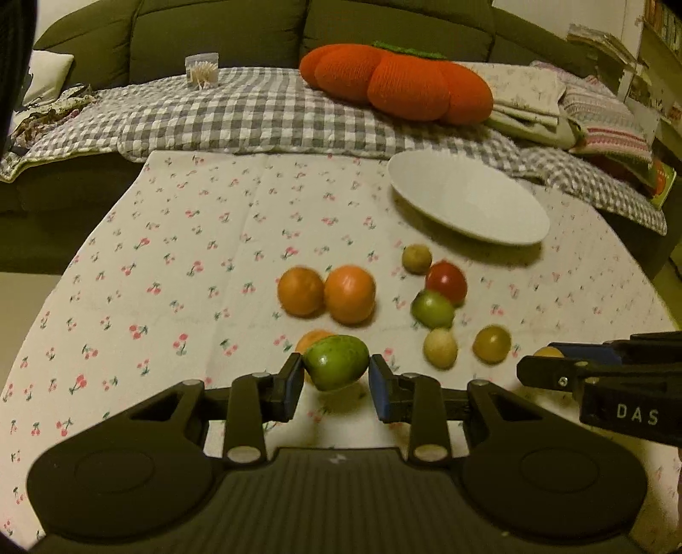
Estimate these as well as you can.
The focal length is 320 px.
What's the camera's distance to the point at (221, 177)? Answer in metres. It's roughly 0.380 m from the lens.
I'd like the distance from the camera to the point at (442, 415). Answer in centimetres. Approximately 7.8 cm.
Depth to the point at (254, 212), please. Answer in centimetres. Approximately 32.9 cm.
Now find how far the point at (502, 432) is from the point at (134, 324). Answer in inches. Around 9.9 in.
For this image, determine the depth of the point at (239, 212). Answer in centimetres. It's about 32.6 cm away.
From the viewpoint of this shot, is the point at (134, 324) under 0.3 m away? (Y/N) Y
